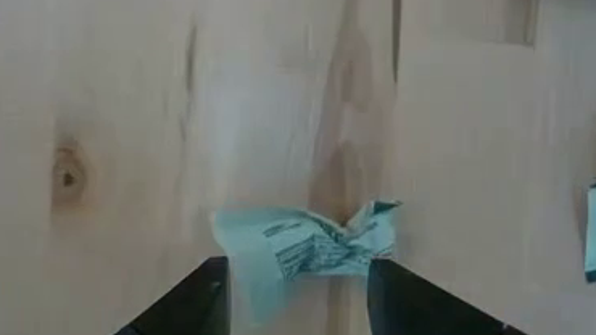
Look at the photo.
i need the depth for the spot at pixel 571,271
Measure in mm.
approx. 163 millimetres
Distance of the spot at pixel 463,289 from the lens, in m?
approx. 0.152 metres
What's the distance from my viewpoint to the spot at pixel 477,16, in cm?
approx. 15.3 centimetres
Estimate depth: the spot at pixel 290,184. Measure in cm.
approx. 13.6 centimetres
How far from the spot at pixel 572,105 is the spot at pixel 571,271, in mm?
approx. 50 millimetres
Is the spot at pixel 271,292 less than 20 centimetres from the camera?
yes
